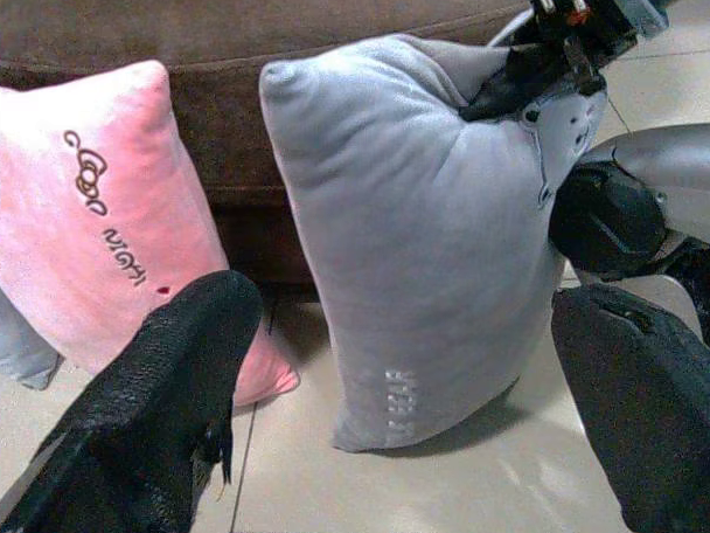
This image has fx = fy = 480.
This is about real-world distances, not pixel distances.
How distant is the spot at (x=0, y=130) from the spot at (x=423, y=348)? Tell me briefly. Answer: Around 356 millimetres.
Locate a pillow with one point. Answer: (x=413, y=213)
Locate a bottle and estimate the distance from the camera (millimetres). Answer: I don't see a bottle.
